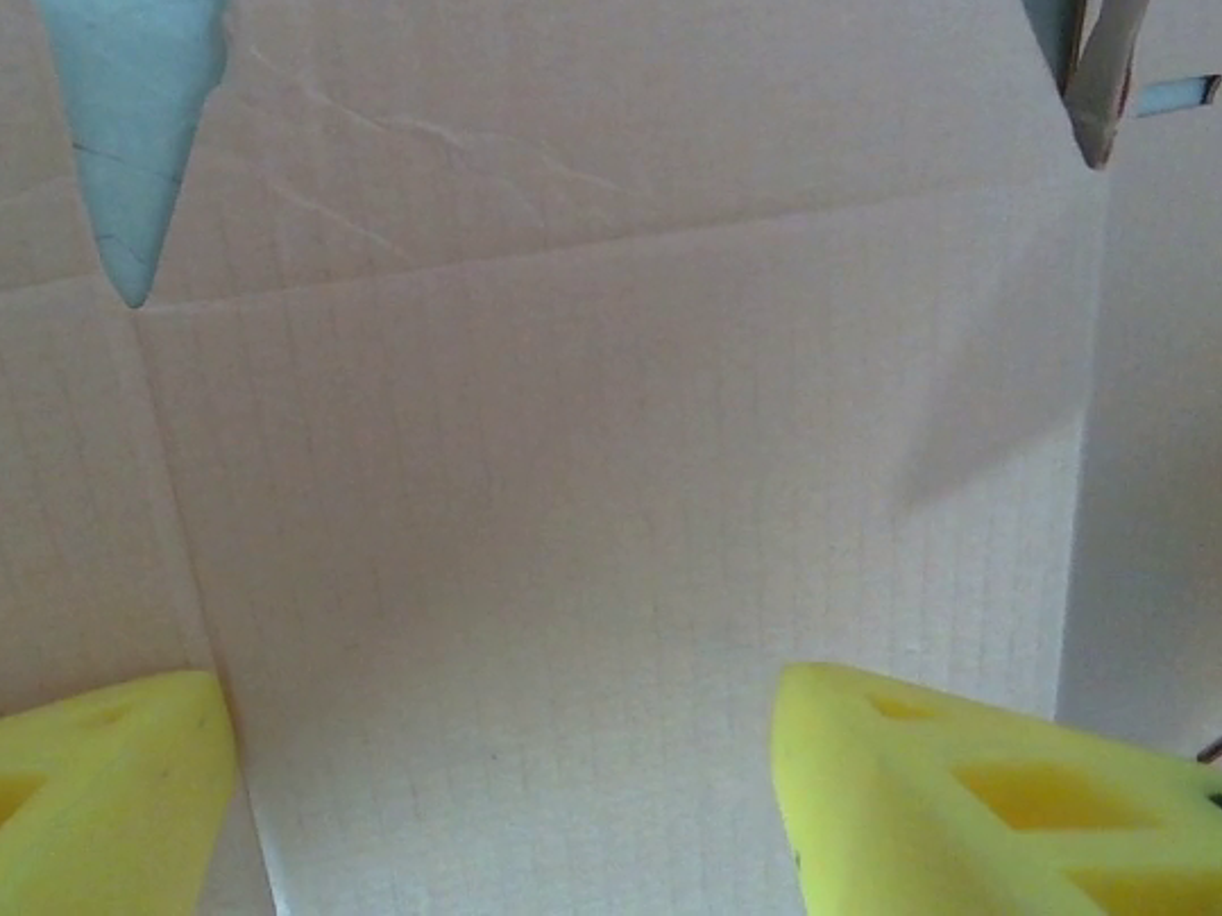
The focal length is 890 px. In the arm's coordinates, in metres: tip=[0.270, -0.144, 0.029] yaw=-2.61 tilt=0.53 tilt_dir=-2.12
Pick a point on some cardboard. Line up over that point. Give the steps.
Cardboard: pixel (601, 359)
Spot straight below the gripper: (459, 674)
Offset right in the picture ≈ 0.017 m
Offset up in the picture ≈ 0.035 m
Picture right, in the arm's axes = (cos(yaw), sin(yaw)) = (cos(-2.61), sin(-2.61)) = (-0.862, -0.507)
Picture up, in the arm's axes = (-sin(yaw), cos(yaw)) = (0.507, -0.862)
Move = offset right × picture right + offset up × picture up = 0.017 × (-0.862, -0.507) + 0.035 × (0.507, -0.862) = (0.003, -0.039) m
Target = tip + move = (0.270, -0.144) + (0.003, -0.039) = (0.273, -0.183) m
Distance to move = √(0.003² + (-0.039)²) = 0.039 m
Already lined up (within 0.02 m)? 0.039 ≥ 0.02, so no
